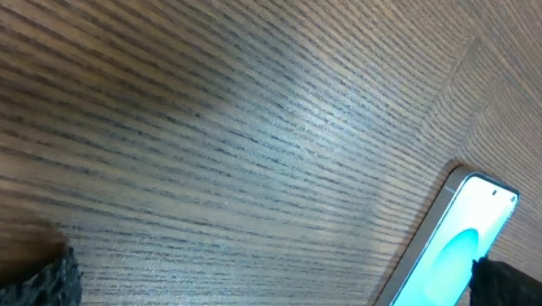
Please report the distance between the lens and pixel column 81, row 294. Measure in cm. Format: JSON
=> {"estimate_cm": 10.1}
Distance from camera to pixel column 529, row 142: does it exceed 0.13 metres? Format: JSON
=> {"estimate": true}
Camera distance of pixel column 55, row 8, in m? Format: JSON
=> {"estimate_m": 0.075}
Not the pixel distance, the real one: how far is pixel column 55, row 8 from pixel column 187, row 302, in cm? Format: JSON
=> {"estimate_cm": 8.9}
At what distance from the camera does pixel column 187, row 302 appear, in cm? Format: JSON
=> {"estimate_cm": 12.8}
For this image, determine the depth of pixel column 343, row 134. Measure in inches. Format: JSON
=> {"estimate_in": 5.3}
